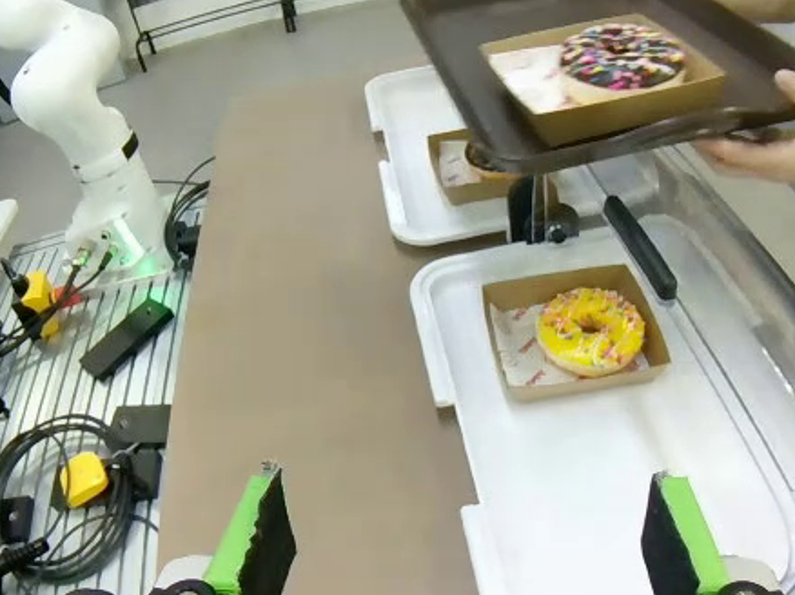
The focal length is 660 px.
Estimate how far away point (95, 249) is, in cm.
96.8
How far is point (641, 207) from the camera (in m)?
0.432
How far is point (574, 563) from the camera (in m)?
0.439
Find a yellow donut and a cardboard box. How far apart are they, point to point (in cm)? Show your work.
Yellow donut: at (588, 329), depth ~ 56.8 cm
Cardboard box: at (509, 296), depth ~ 62.1 cm
Offset across the image ~ 7.1 cm
Depth offset = 62.1 - 56.8 = 5.3 cm
Distance = sqrt(offset across the image**2 + depth offset**2) = sqrt(7.1**2 + 5.3**2) = 8.9 cm
